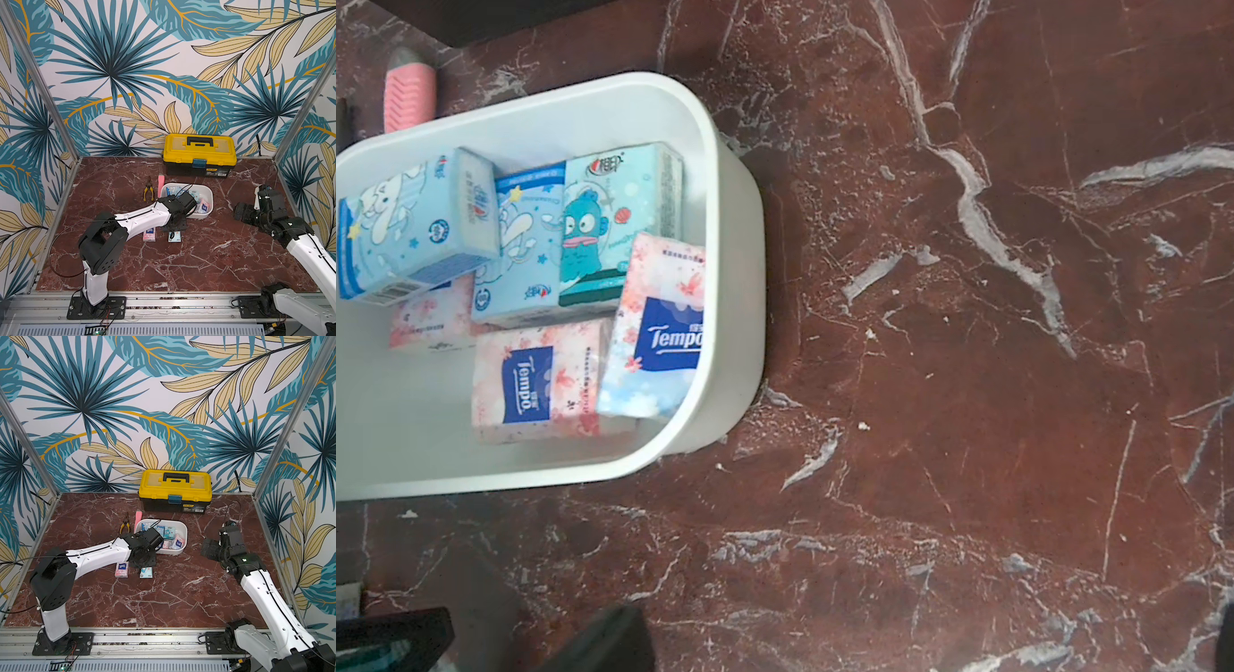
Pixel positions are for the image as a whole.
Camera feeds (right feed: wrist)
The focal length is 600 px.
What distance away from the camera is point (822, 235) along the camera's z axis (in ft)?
1.007

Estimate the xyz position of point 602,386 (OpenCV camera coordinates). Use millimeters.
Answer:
(-72, 19, 282)

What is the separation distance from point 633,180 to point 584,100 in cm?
3.9

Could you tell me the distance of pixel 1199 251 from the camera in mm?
222

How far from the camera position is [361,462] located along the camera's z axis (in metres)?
0.366

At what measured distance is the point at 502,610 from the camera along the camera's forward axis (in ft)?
1.168

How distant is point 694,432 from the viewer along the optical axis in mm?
264

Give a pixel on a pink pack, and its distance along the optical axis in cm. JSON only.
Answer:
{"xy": [537, 384], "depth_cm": 32.6}

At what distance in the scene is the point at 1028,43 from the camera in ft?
0.889

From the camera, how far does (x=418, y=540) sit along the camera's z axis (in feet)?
1.280

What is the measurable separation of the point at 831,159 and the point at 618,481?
18.6cm

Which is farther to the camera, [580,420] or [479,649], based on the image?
[479,649]

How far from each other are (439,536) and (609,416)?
0.139 meters

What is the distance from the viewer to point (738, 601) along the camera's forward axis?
0.972 feet

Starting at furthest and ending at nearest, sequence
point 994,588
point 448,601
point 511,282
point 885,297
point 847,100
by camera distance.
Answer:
point 448,601, point 511,282, point 847,100, point 885,297, point 994,588

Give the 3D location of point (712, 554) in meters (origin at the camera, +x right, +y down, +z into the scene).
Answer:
(-0.029, 0.095, 0.306)

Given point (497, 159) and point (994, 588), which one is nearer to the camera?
point (994, 588)

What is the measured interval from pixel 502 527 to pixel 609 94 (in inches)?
8.52
